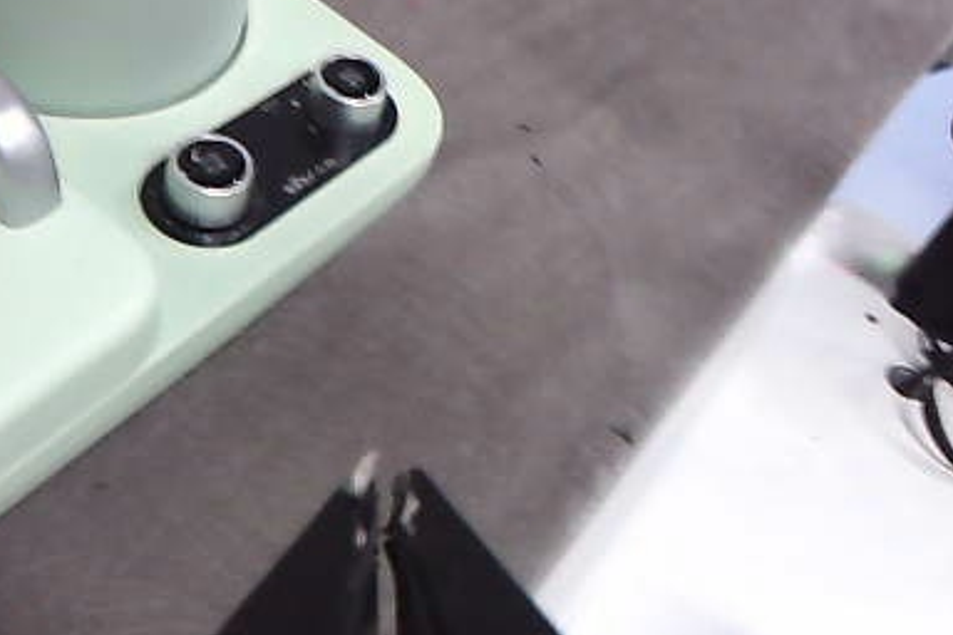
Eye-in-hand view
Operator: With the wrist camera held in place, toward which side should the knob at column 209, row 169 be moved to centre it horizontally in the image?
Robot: right
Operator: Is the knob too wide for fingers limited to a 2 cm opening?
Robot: yes
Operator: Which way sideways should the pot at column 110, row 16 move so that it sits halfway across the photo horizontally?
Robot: right
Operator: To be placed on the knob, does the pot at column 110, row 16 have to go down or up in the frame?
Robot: down
